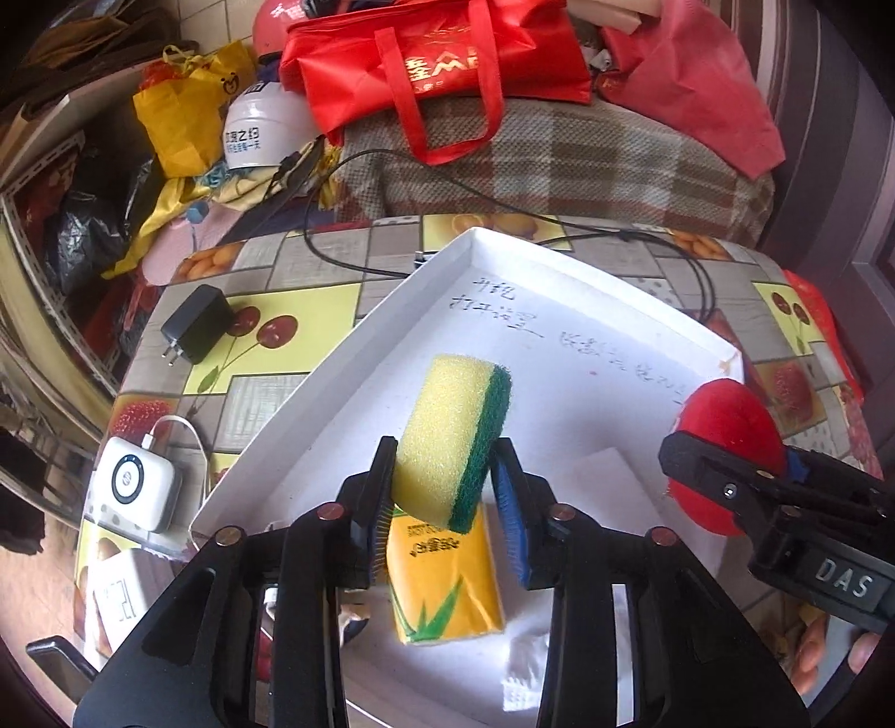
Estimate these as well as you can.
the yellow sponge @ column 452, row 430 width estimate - 0.027 metres
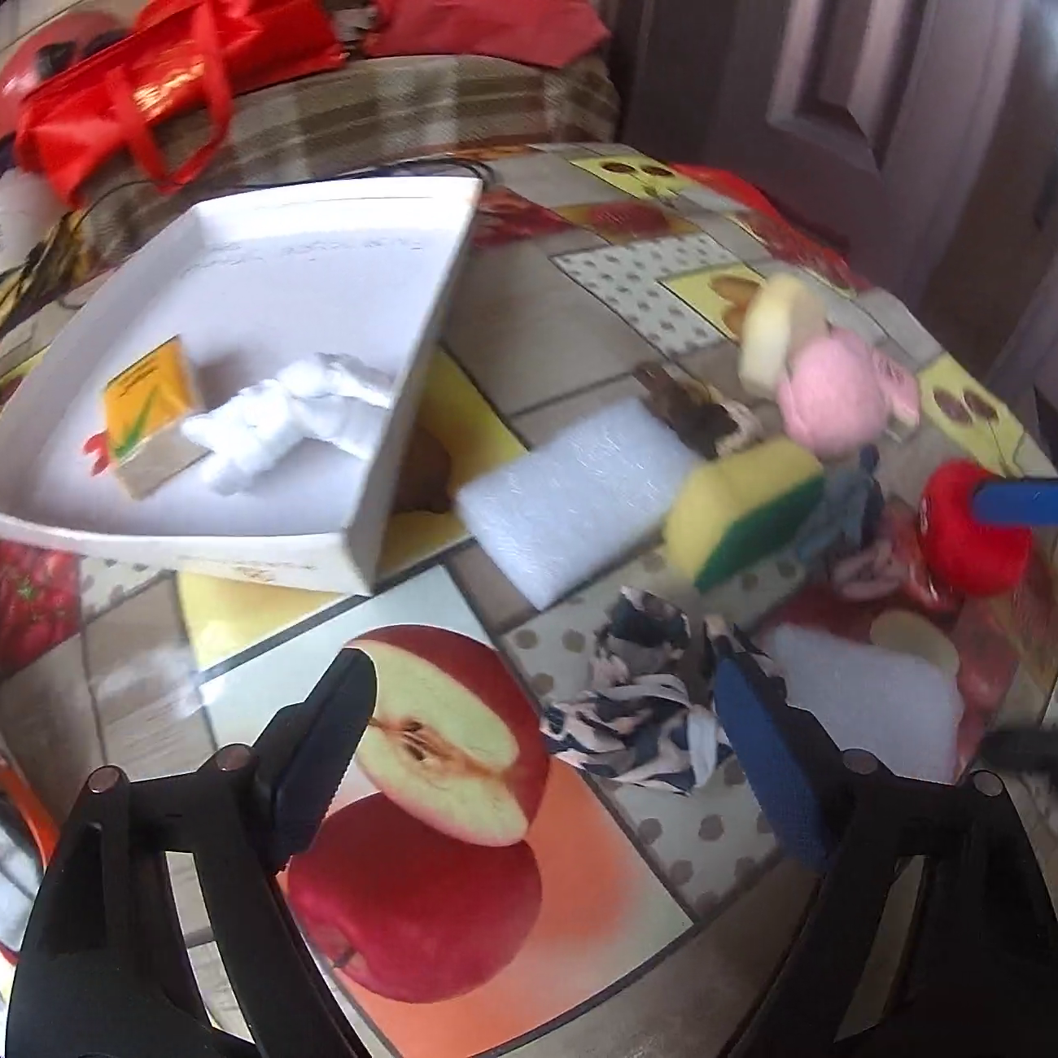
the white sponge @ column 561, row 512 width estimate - 0.049 metres
